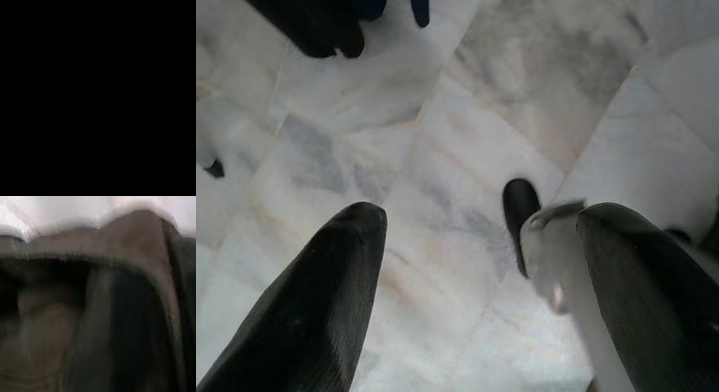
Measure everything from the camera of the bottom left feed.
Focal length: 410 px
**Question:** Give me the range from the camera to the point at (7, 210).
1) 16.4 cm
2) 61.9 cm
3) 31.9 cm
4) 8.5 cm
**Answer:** 2)

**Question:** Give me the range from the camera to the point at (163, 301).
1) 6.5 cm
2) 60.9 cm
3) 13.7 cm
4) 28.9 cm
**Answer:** 1)

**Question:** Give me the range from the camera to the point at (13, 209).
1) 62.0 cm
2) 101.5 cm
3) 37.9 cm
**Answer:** 1)

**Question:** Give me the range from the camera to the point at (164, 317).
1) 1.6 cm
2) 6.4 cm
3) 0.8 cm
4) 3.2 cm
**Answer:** 2)

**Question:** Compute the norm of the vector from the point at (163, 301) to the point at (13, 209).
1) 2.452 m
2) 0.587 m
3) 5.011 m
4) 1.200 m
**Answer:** 2)

